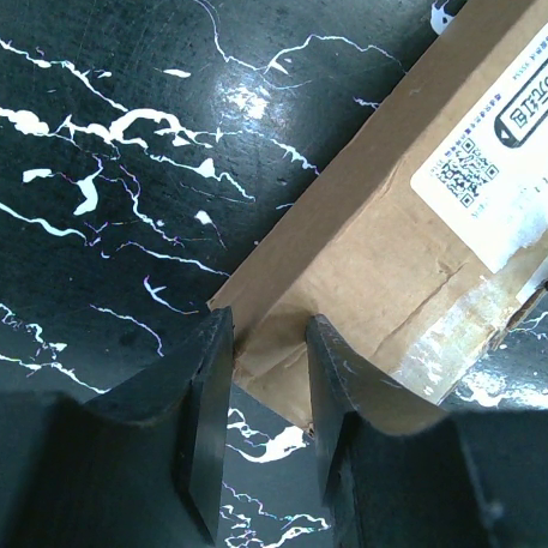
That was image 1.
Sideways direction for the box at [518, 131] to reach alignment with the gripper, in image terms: left.
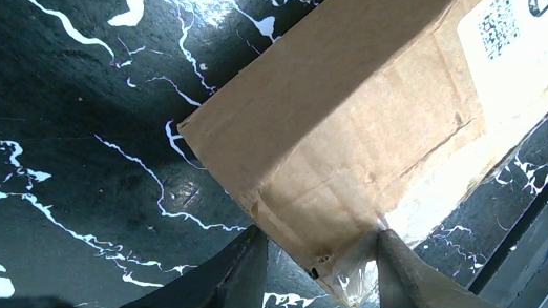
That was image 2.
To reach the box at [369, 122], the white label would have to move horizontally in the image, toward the left.
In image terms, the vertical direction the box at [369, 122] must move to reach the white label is up.
